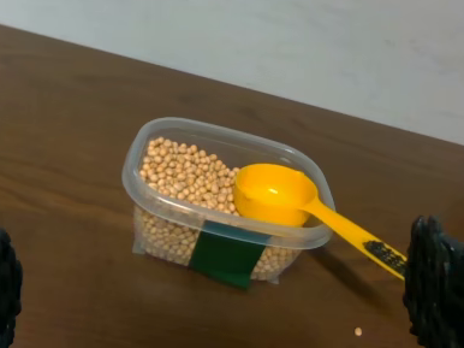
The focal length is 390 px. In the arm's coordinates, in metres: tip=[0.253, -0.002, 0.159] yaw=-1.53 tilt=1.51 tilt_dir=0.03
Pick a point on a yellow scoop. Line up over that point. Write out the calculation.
Yellow scoop: at (275, 192)
Where the gripper would land: below the picture
Error right in the picture: about 0.083 m
Error up in the picture: about 0.189 m
Picture right, in the arm's axes = (cos(yaw), sin(yaw)) = (cos(-1.53), sin(-1.53)) = (0.041, -0.999)
Picture up, in the arm's axes = (-sin(yaw), cos(yaw)) = (0.999, 0.041)
Move = error right * picture right + error up * picture up = 0.083 * (0.041, -0.999) + 0.189 * (0.999, 0.041) = (0.192, -0.075) m
New position = tip + move = (0.253, -0.002) + (0.192, -0.075) = (0.445, -0.077) m
Length of the move = sqrt(0.192^2 + (-0.075)^2) = 0.206 m
Already lined up (within 0.02 m)? 0.206 >= 0.02, so no
